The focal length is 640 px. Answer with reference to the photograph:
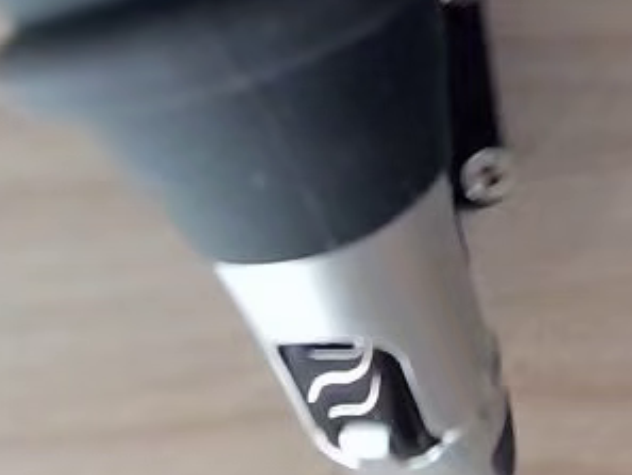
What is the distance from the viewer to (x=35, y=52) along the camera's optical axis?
0.166 ft

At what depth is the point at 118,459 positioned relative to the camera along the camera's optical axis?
0.10 metres

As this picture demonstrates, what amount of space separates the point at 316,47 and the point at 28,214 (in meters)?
0.06

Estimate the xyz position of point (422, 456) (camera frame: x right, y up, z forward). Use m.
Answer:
(0.012, -0.024, 0.073)

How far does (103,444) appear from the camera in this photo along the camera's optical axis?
9.6cm

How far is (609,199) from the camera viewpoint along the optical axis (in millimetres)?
98

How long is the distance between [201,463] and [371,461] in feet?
0.11

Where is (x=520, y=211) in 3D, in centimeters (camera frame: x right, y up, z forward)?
(3.1, 0.4, 9.4)

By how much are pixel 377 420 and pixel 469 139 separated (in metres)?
0.04

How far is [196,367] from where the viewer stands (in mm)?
97

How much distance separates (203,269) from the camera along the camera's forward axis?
0.10 m

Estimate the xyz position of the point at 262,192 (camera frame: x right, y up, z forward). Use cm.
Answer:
(-0.4, 0.4, 5.5)

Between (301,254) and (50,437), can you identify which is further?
(50,437)

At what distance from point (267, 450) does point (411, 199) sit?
0.175 ft

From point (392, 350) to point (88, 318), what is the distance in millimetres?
47

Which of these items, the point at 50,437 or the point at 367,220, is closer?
the point at 367,220

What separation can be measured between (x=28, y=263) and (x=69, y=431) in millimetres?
23

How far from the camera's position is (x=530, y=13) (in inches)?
3.57

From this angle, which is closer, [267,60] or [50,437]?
[267,60]

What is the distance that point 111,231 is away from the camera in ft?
0.31

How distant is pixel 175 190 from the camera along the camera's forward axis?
57mm
